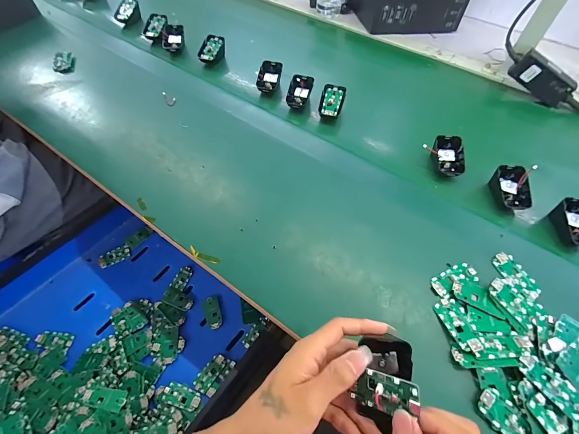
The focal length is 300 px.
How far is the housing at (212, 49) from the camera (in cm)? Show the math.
Edge pixels: (211, 34), (211, 64)
Physical size ≈ 6.8 cm
Size in the image = 64 - 34 = 30 px
Depth = focal length · physical size / size in the image = 300 · 6.8 / 30 = 68.0 cm
